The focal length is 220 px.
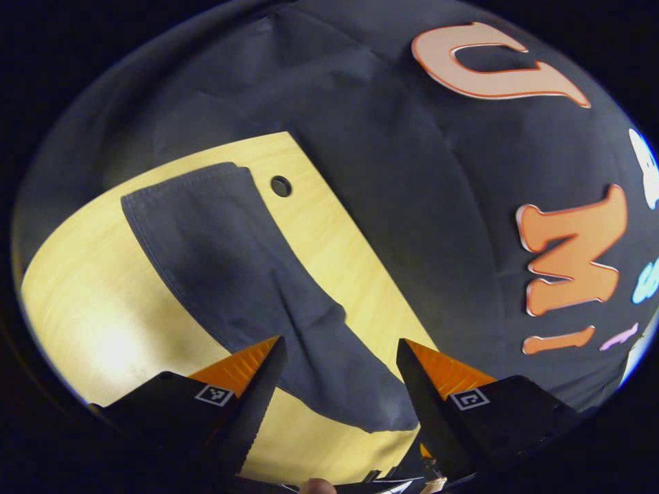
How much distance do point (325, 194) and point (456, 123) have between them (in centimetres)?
36.5

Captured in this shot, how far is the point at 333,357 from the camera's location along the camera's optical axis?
0.356m

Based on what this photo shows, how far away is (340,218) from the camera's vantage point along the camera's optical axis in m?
0.556

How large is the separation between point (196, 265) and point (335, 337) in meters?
0.274

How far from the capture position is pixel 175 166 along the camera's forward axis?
27.8 cm

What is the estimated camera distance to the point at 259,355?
0.111 metres

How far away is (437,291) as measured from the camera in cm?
55.9

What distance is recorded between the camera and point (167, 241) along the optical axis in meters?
0.241

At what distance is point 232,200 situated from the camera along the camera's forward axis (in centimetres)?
33.9

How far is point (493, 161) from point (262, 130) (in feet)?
1.902

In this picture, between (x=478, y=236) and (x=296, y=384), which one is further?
(x=478, y=236)

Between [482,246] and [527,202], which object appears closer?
[527,202]

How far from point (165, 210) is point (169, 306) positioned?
148 mm

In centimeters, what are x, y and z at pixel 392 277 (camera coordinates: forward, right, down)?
(63.7, 18.9, 10.5)

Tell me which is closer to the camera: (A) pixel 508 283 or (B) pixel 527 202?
(B) pixel 527 202

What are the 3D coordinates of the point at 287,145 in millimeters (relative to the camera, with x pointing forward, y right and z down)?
(497, -110, -291)

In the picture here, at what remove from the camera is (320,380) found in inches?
12.55

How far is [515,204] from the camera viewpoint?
29.6 centimetres

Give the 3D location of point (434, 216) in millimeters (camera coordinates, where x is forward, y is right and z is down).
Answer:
(437, 230, -77)

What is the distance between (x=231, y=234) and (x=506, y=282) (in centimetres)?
59.8

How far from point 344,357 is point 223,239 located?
1.077ft
